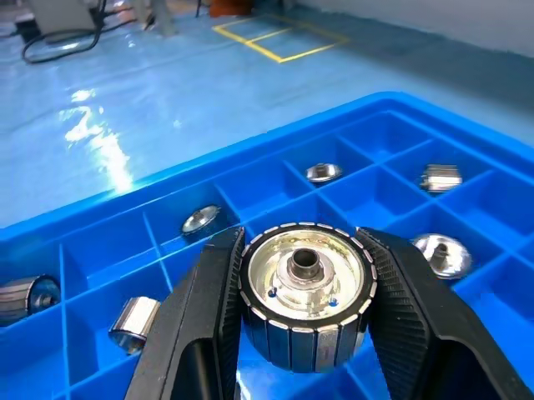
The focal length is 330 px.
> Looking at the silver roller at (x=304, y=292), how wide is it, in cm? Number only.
3.0
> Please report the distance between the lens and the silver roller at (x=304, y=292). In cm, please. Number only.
7.7
